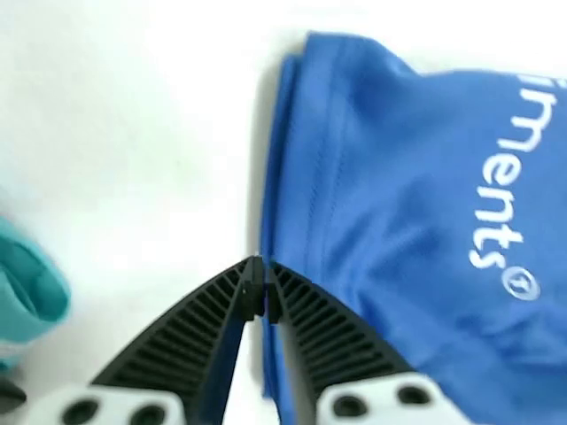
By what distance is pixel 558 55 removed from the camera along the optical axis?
0.136 meters

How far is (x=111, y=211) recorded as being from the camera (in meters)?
0.148

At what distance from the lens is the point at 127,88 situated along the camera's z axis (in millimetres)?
137

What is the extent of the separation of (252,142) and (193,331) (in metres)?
0.071

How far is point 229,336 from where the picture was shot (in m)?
0.102

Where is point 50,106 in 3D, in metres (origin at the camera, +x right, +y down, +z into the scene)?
(-0.077, -0.035, 0.139)

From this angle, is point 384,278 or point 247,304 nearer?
point 247,304

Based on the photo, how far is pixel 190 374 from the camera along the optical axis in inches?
3.29

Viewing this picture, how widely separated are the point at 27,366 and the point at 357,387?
0.485 ft

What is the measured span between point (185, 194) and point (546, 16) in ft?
0.449

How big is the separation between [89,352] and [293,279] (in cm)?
10.1

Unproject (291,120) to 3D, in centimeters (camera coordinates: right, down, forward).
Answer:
(0.6, -3.0, 14.0)

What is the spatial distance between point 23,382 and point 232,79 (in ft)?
0.487

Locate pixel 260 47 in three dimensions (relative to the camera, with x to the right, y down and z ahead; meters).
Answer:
(-0.005, -0.053, 0.134)

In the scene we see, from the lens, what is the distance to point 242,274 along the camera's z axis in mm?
118

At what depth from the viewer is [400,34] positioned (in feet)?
0.446

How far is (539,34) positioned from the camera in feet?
0.448

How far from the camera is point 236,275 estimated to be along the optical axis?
0.118 m

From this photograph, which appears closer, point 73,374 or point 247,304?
point 247,304

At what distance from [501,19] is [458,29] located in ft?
0.049
